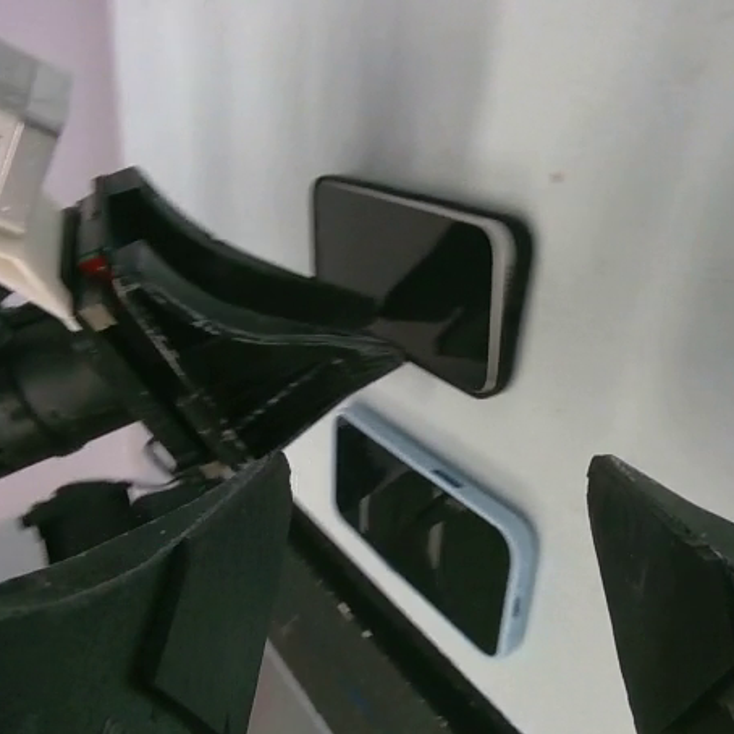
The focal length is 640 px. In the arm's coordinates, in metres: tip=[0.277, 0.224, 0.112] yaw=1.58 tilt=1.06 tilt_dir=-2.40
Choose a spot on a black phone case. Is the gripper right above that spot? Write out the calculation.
Black phone case: pixel (519, 278)
Spot straight below the gripper: (665, 408)
Error right in the picture ≈ -0.060 m
Error up in the picture ≈ 0.043 m
Picture right, in the arm's axes = (cos(yaw), sin(yaw)) = (cos(1.58), sin(1.58)) = (-0.009, 1.000)
Picture up, in the arm's axes = (-sin(yaw), cos(yaw)) = (-1.000, -0.009)
Move = error right × picture right + error up × picture up = -0.060 × (-0.009, 1.000) + 0.043 × (-1.000, -0.009) = (-0.042, -0.060) m
Target = tip + move = (0.277, 0.224) + (-0.042, -0.060) = (0.235, 0.164) m
Length of the move = √((-0.042)² + (-0.060)²) = 0.073 m
Lined up (within 0.02 m)? 0.073 ≥ 0.02, so no
